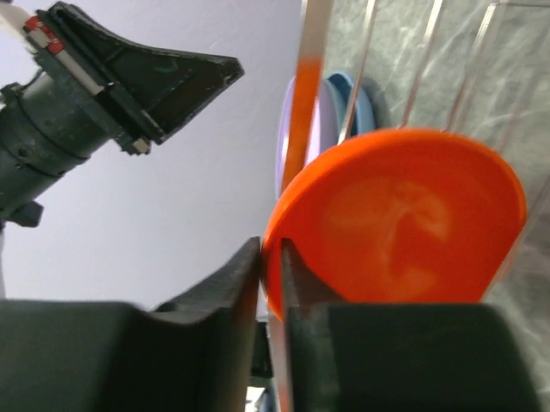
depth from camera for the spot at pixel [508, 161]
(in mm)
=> 180 millimetres, roughly.
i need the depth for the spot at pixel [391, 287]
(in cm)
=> The depth is 17.4 centimetres.
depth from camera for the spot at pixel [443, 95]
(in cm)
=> It's roughly 23.4 centimetres from the lens.
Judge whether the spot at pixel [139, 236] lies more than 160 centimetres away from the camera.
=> no
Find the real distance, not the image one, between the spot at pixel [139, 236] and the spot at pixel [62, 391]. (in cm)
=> Roughly 73.6 centimetres.
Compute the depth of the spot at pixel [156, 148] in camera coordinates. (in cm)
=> I'd estimate 62.3 centimetres.
